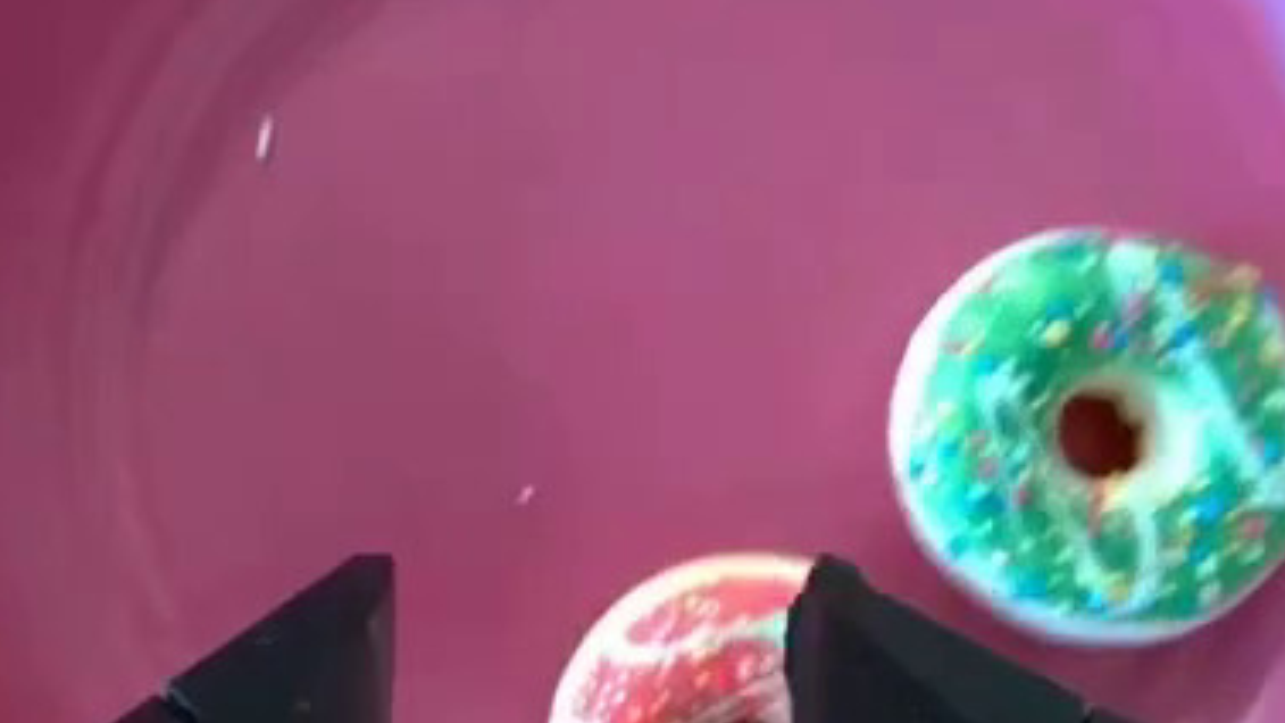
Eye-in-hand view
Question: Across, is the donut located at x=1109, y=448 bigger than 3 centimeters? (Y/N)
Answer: Y

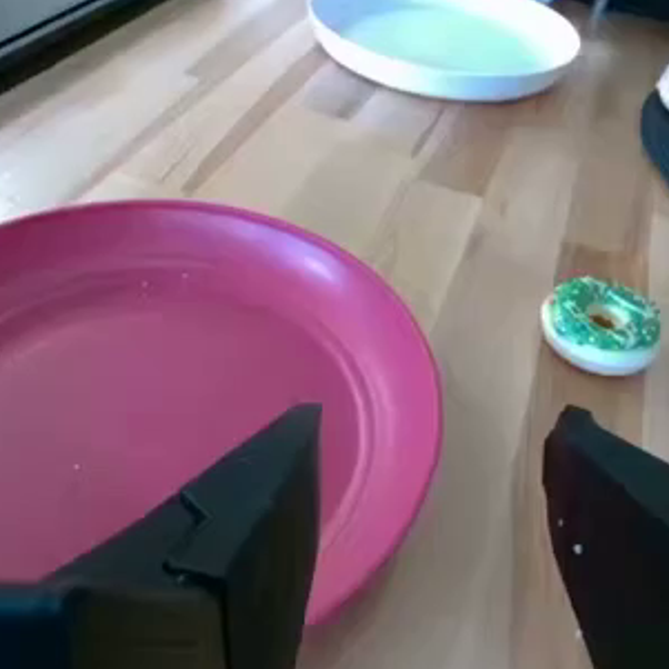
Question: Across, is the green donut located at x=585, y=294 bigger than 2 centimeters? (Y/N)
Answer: Y

